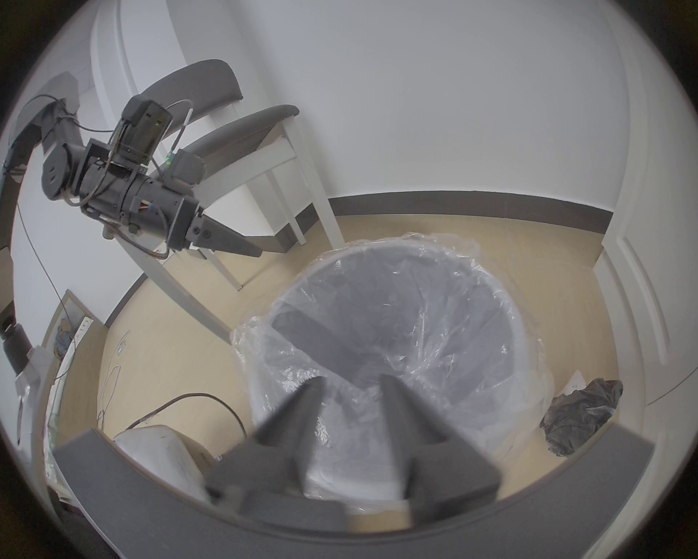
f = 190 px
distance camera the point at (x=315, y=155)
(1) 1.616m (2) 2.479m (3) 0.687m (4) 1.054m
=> 3
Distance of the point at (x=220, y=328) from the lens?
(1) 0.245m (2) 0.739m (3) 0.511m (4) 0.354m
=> 4
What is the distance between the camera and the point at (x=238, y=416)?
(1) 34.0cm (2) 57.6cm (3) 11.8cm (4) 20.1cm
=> 1
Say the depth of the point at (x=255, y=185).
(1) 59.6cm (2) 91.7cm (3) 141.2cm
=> 1
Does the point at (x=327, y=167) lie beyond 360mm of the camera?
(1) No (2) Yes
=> 2
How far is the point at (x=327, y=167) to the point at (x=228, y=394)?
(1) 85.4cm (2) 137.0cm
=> 1
